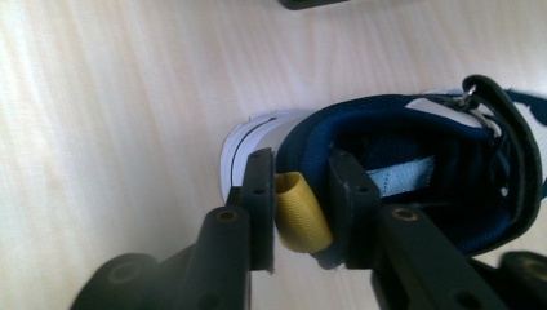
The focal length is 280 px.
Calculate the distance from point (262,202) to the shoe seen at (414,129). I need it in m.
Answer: 0.096m
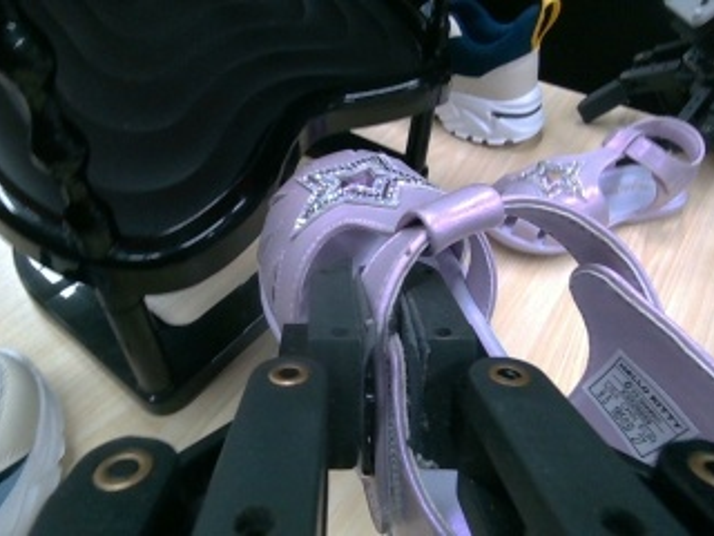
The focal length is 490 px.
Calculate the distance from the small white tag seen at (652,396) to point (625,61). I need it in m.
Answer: 0.623m
